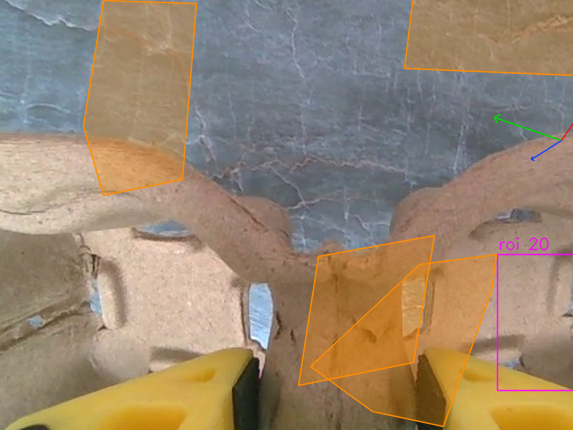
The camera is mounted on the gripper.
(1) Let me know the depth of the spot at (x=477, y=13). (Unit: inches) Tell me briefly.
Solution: Close to 6.6 inches.
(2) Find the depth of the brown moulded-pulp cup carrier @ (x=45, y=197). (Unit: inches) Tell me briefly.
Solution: That's 3.3 inches.
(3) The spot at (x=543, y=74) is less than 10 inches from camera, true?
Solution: Yes
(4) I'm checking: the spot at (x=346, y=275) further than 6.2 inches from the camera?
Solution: No
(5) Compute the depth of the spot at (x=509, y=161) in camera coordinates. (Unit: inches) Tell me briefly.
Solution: That's 2.8 inches.
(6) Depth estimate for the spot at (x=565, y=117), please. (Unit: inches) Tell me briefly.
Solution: It's roughly 6.7 inches from the lens.
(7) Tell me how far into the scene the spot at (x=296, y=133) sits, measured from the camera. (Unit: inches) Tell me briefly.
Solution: I'd say 7.4 inches.
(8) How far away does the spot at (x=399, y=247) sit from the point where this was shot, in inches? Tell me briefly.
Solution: It's about 2.9 inches away.
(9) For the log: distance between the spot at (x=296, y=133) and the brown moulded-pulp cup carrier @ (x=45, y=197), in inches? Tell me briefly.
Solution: approx 4.5 inches
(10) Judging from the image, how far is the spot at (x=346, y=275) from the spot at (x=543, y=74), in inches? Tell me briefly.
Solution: roughly 5.3 inches
